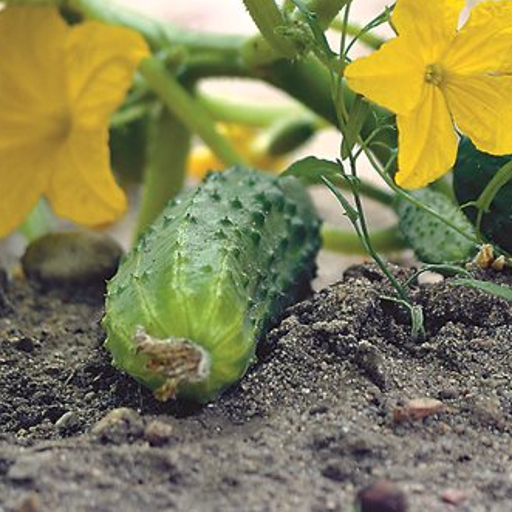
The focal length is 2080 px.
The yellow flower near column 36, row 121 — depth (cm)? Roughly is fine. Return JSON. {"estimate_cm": 58}
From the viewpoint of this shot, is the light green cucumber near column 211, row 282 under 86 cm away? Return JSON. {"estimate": true}
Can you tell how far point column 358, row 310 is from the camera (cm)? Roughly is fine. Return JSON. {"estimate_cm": 49}
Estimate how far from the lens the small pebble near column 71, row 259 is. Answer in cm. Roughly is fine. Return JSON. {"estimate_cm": 56}
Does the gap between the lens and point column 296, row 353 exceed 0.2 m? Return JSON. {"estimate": true}
